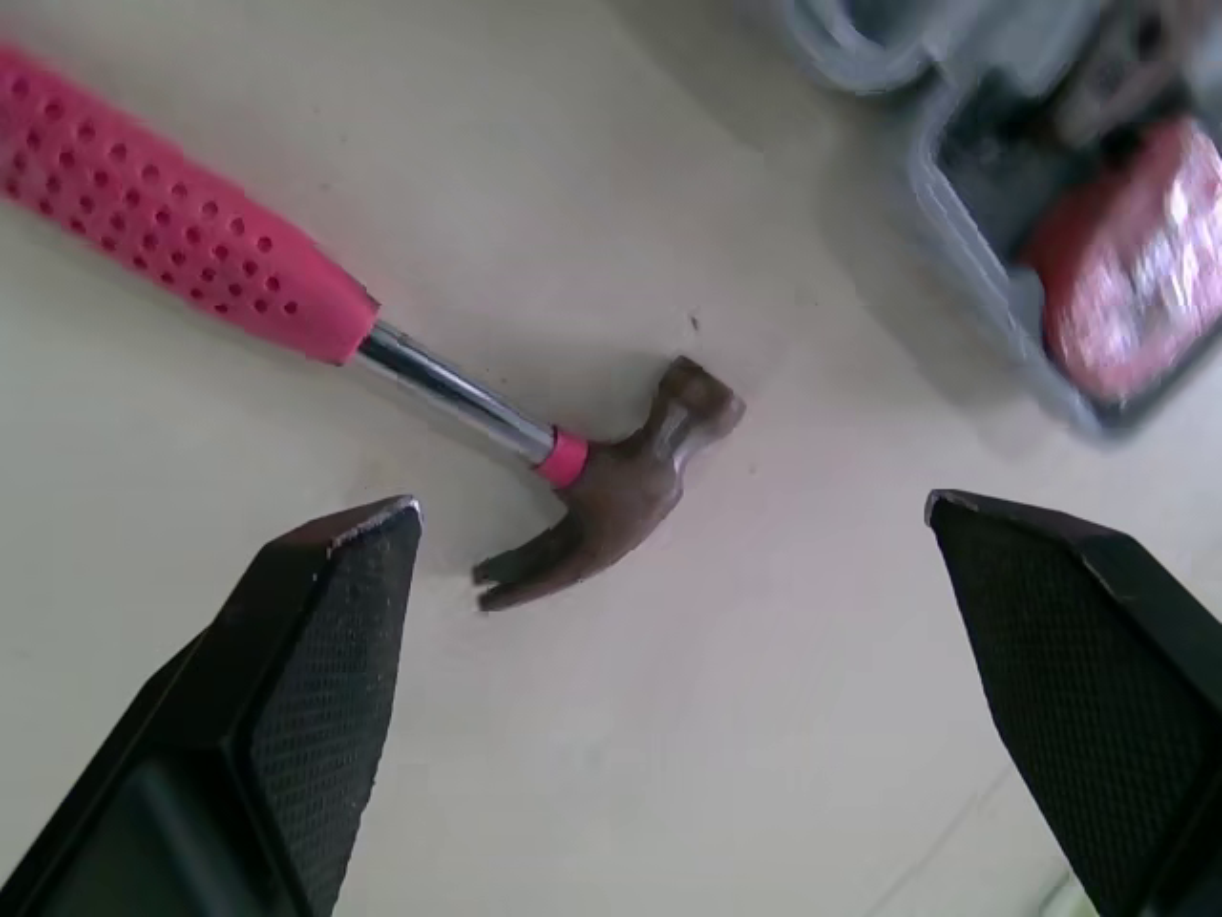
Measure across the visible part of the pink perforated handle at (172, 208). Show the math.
True span ≈ 2.1 cm
Endpoints: (136, 269), (198, 166)
Apparent span = √((198 − 136)² + (269 − 166)²) = 120 px
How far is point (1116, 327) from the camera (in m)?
0.178
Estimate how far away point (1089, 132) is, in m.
0.163
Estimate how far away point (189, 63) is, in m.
0.120
